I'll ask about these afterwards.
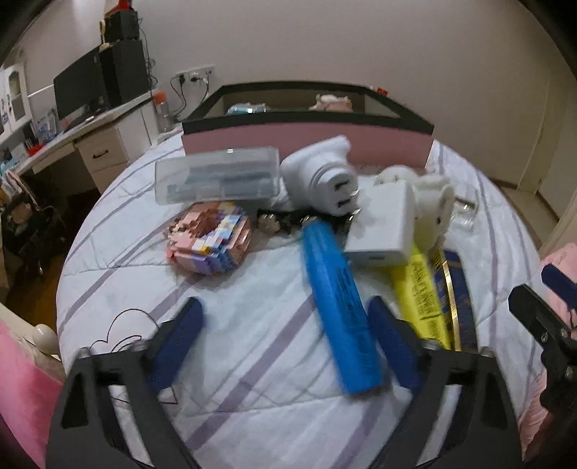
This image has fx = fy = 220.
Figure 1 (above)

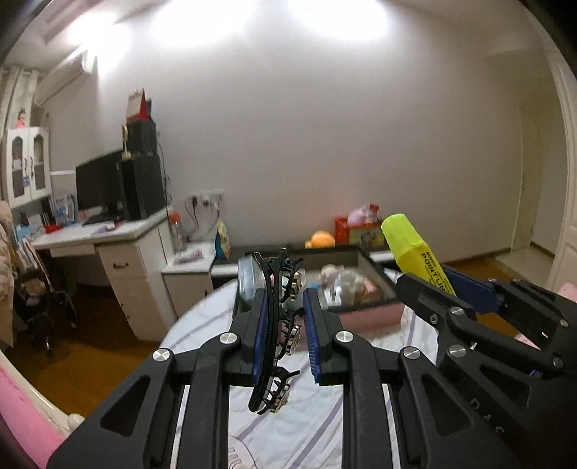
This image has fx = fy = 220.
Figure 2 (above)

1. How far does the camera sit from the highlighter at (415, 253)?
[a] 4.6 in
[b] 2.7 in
a
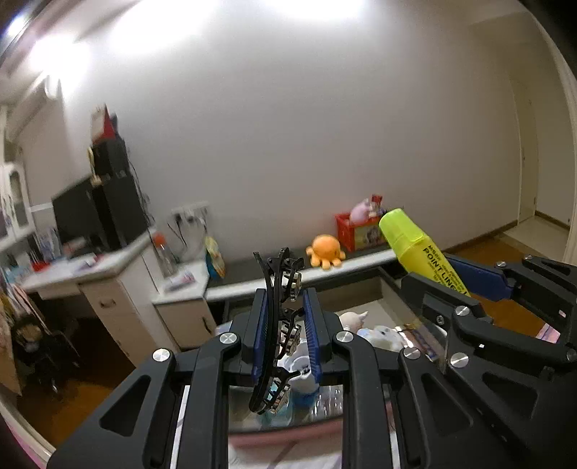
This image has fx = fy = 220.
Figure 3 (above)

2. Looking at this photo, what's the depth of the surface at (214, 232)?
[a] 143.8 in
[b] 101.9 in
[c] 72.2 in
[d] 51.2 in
d
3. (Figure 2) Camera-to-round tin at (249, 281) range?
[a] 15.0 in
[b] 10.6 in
a
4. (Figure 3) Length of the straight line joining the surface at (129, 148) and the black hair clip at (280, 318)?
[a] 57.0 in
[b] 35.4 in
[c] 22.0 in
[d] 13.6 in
a
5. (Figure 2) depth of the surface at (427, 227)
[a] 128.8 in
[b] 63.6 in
b
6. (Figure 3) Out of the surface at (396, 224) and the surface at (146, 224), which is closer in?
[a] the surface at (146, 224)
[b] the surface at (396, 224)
b
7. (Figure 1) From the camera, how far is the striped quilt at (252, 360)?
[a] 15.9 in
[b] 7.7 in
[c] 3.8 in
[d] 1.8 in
c
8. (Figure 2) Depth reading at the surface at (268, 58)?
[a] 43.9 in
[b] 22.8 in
a
